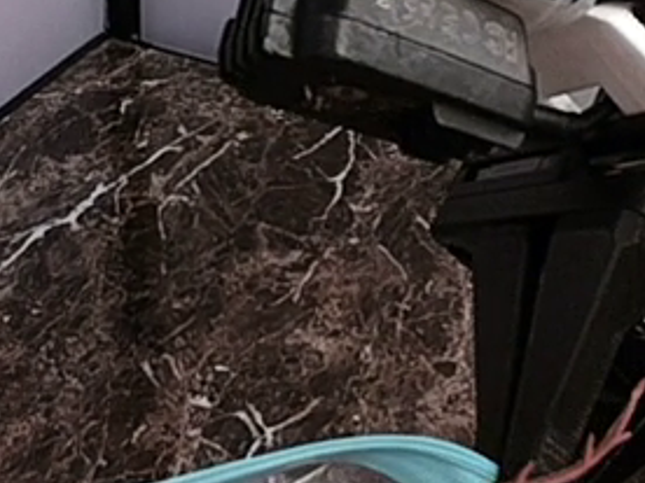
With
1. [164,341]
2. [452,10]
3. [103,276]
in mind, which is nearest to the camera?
[452,10]

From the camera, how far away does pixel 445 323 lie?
0.582 meters

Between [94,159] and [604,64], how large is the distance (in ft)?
1.939

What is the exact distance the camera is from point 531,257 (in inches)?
6.55

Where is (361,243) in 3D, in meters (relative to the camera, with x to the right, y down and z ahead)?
(0.031, 0.002, 0.639)

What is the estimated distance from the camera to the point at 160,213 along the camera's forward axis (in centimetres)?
64.0

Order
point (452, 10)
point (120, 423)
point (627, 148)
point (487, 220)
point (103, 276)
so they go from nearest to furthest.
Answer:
1. point (452, 10)
2. point (627, 148)
3. point (487, 220)
4. point (120, 423)
5. point (103, 276)

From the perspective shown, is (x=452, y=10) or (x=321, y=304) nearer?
(x=452, y=10)

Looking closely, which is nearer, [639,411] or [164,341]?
[639,411]

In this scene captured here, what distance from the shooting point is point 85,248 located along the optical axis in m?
0.599

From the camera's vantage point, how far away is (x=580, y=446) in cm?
16.6

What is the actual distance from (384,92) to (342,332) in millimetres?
440

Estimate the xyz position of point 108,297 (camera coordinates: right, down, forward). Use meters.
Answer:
(-0.154, 0.041, 0.565)

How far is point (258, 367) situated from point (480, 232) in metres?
0.366

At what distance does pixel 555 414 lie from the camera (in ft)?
0.483

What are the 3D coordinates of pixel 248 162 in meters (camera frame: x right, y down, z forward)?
(-0.065, -0.070, 0.705)

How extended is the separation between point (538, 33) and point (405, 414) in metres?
0.399

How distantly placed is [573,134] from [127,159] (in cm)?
56.7

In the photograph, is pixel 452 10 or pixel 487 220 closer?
pixel 452 10

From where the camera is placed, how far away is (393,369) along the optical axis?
1.782 ft

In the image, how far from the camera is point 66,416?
0.483 m

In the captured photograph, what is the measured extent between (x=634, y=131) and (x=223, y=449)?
37.8cm

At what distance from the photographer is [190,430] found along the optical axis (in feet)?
1.600
